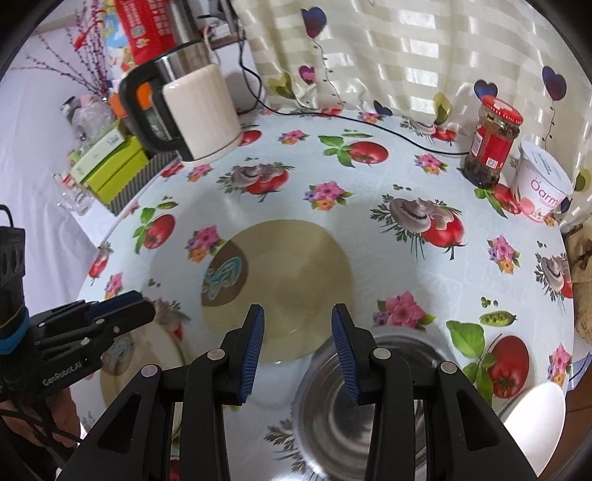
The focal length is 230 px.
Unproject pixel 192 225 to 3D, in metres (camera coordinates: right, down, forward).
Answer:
(-0.147, -0.037, 0.301)

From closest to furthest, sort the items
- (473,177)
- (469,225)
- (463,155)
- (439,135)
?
(469,225) → (473,177) → (463,155) → (439,135)

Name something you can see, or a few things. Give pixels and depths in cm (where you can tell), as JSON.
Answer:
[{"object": "yogurt tub", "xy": [544, 185]}, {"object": "shiny steel bowl", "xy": [370, 414]}, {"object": "beige plate", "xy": [292, 281], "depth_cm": 22.0}, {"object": "white kettle", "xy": [200, 115], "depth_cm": 31.4}, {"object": "white bowl", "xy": [537, 411]}, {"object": "red-lidded jar", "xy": [492, 144]}]

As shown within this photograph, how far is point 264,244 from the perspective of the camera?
244mm

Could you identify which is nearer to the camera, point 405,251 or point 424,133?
point 405,251

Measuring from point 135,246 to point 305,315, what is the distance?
0.985 ft

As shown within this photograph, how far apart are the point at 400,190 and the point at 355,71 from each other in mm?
248

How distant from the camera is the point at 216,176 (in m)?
0.36

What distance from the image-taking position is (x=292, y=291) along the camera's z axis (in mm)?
216

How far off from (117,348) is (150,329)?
7.4 cm

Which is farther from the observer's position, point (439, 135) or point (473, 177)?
point (439, 135)

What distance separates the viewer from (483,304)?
17.1 cm

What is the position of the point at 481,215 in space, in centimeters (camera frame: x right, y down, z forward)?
(24.8, -4.8, 22.6)

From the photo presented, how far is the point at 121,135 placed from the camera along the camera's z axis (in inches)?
12.86

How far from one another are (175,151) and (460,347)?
24.38 inches

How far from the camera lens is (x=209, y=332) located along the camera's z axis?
21.3 cm

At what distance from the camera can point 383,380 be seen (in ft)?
0.21

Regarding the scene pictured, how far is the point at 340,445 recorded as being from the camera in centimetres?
13.4
